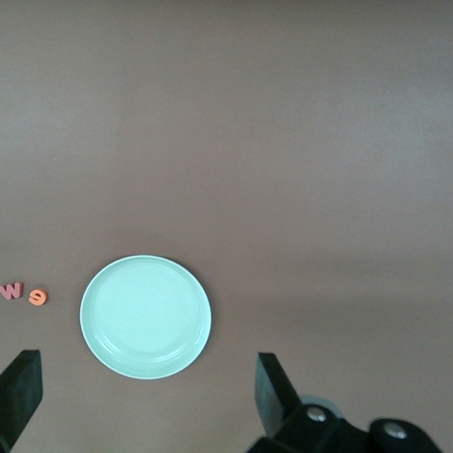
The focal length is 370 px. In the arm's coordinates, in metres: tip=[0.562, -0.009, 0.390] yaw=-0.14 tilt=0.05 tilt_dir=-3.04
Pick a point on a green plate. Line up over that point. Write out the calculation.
Green plate: at (145, 316)
Going straight down, the gripper lands at: (180, 234)
Error right in the image ≈ -0.055 m
Error up in the image ≈ -0.129 m
Image right, in the arm's axes = (cos(yaw), sin(yaw)) = (cos(-0.14), sin(-0.14)) = (0.990, -0.140)
Image up, in the arm's axes = (-sin(yaw), cos(yaw)) = (0.140, 0.990)
Move = error right × image right + error up × image up = -0.055 × (0.990, -0.140) + (-0.129) × (0.140, 0.990) = (-0.073, -0.120) m
Target = tip + move = (0.562, -0.009) + (-0.073, -0.120) = (0.489, -0.129) m
Length of the move = √((-0.073)² + (-0.120)²) = 0.140 m
Lined up to begin with (within 0.02 m)? 0.140 ≥ 0.02, so no
